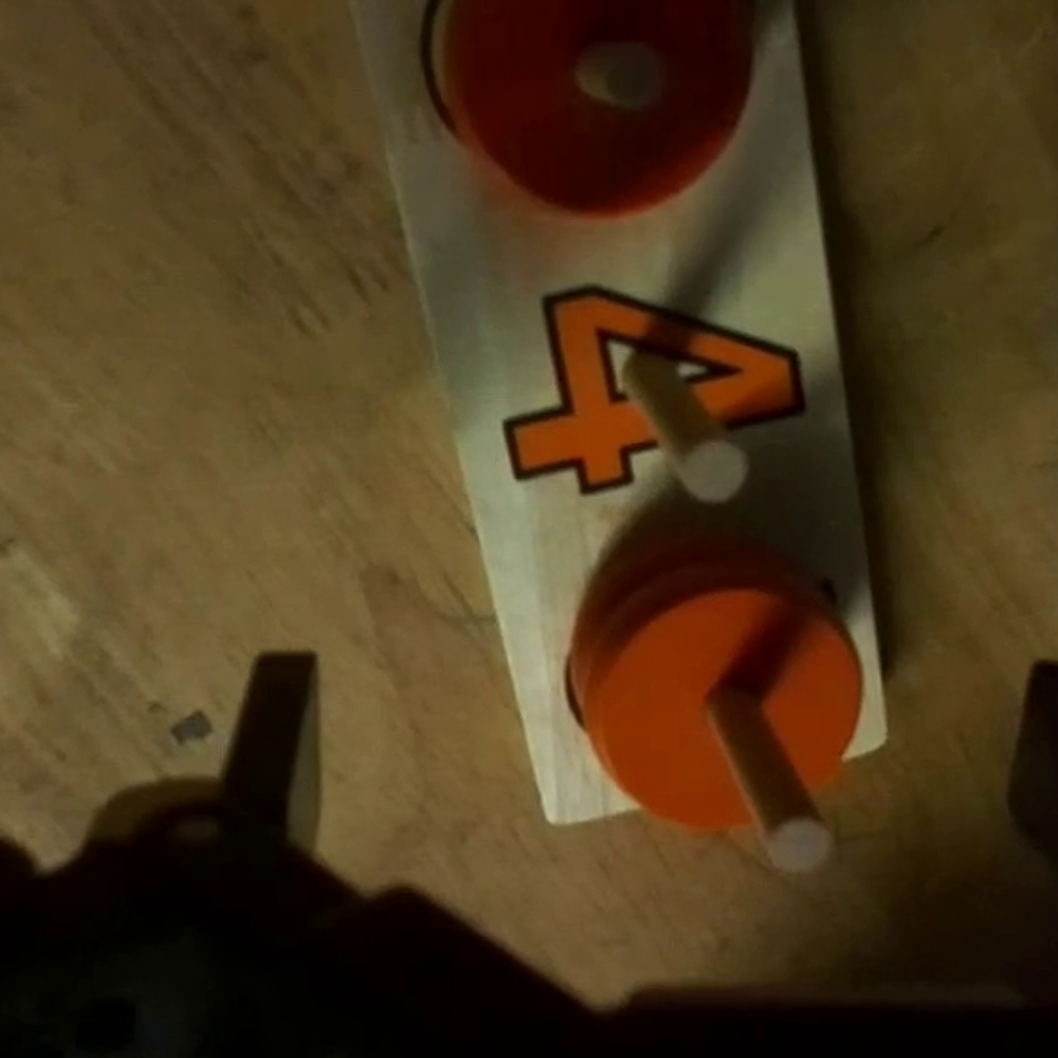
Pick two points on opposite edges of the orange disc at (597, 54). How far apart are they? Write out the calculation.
Real span ~ 3.6 cm
Edge pixels: (443, 24), (748, 85)
Apparent span = sqrt((748 - 443)**2 + (85 - 24)**2) = 311 px
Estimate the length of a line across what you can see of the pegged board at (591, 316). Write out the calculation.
Real span ~ 5.2 cm
Edge pixels: (437, 353), (825, 262)
Apparent span = sqrt((825 - 437)**2 + (353 - 262)**2) = 399 px
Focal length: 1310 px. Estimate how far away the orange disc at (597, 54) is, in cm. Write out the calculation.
Distance = focal length * real span / apparent span = 1310 * 3.6 / 311 = 15.2 cm
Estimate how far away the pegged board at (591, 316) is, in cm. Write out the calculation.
Distance = focal length * real span / apparent span = 1310 * 5.2 / 399 = 17.1 cm
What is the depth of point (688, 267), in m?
0.17
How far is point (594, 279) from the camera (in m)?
0.17
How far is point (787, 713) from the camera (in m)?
0.17
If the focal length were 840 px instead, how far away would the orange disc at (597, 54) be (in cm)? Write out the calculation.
Distance = focal length * real span / apparent span = 840 * 3.6 / 311 = 9.7 cm
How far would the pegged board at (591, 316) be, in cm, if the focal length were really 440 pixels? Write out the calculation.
Distance = focal length * real span / apparent span = 440 * 5.2 / 399 = 5.7 cm
